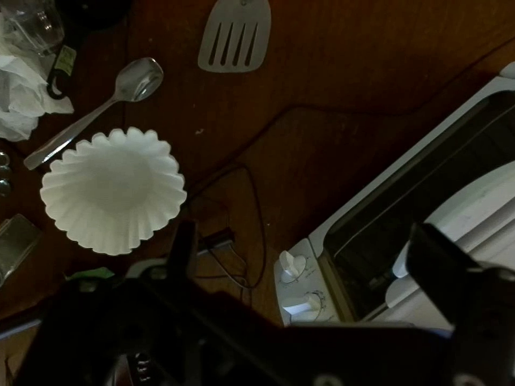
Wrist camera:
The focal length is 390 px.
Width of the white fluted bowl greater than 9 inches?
nope
